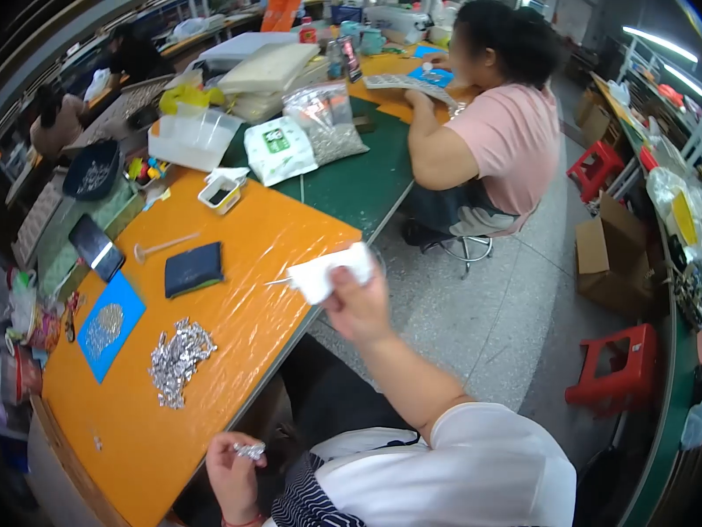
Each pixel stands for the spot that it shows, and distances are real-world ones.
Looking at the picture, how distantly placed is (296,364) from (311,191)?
35.8 centimetres

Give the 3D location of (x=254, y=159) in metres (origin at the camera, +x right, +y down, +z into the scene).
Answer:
(-0.196, -0.210, 0.495)

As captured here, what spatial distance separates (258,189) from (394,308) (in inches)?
33.22

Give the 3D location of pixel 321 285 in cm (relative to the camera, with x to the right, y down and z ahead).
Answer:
(-2.3, 1.8, 21.3)

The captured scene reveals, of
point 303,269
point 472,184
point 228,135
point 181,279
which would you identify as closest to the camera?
point 303,269

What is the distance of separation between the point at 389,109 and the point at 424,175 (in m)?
0.289

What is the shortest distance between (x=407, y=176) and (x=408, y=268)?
0.781m

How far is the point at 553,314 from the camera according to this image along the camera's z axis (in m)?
1.135

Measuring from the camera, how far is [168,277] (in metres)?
0.380

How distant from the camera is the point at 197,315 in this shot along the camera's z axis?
1.252 feet

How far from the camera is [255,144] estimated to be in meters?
0.508

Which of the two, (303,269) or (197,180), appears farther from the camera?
(197,180)

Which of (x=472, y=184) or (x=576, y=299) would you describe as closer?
(x=472, y=184)

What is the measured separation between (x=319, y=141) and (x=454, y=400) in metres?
0.509

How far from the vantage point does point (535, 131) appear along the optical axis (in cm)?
46.0

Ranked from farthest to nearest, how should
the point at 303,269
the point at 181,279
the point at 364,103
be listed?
the point at 364,103 > the point at 181,279 > the point at 303,269

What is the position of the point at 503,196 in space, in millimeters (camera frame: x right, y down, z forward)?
(426, -185, 650)

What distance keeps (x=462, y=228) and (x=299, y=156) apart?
607 millimetres

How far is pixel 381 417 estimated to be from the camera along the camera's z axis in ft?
1.335

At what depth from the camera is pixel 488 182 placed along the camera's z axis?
652 millimetres

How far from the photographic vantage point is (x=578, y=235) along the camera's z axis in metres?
1.219

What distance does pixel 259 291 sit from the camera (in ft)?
1.309
